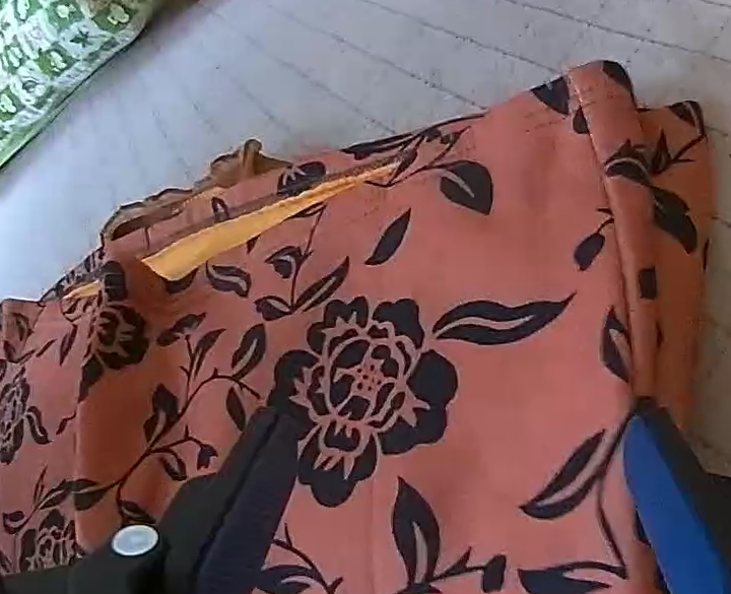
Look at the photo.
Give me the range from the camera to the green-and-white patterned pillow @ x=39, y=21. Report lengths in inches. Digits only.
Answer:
23.7
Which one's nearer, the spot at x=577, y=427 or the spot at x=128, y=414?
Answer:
spot at x=577, y=427
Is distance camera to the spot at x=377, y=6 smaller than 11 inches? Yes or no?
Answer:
no
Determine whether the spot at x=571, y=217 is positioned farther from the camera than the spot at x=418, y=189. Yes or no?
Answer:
no
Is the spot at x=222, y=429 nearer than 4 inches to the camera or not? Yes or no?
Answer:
no
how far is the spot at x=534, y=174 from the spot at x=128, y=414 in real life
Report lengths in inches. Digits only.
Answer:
7.7
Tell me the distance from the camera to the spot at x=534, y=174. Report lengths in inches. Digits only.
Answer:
7.9
